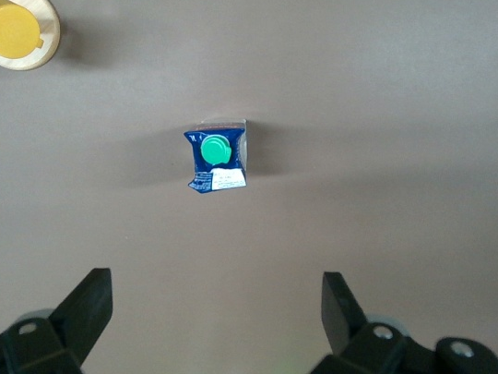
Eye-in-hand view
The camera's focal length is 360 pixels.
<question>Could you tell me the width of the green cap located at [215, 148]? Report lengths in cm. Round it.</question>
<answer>3</answer>
